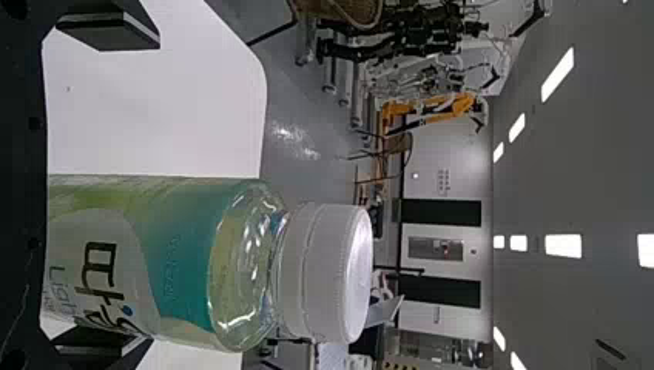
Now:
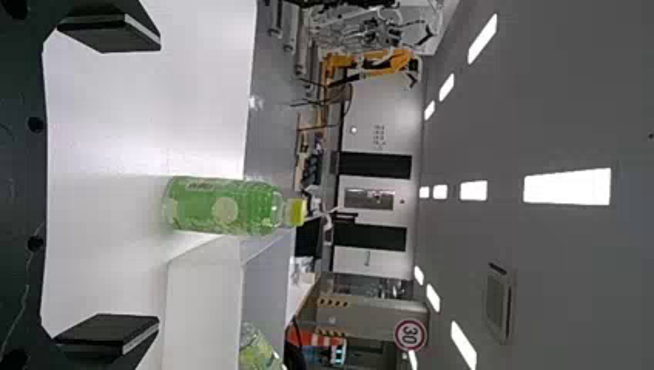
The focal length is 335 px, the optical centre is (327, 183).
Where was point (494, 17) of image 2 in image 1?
[570, 52]
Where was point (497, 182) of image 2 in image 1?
[595, 238]
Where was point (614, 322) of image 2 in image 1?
out of view
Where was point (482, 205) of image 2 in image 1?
[577, 264]
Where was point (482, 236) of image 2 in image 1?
[580, 302]
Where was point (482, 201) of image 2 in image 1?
[576, 259]
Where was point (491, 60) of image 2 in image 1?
[569, 97]
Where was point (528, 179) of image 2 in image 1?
[642, 238]
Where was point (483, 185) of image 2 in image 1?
[576, 240]
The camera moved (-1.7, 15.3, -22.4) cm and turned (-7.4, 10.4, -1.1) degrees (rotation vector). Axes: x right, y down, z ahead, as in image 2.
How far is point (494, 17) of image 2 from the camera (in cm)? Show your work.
Match in image 1: (570, 52)
Lens distortion: small
Without the rotation = (570, 52) rotated by (7.4, -10.4, 1.1) degrees = (500, 21)
Disparity in x = 500 - 494 = 6 px, too small to triangulate
Depth by eye ≈ 487.3 cm
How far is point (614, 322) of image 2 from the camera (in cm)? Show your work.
Match in image 1: out of view, so can't triangulate
Depth by eye ≈ 219.5 cm
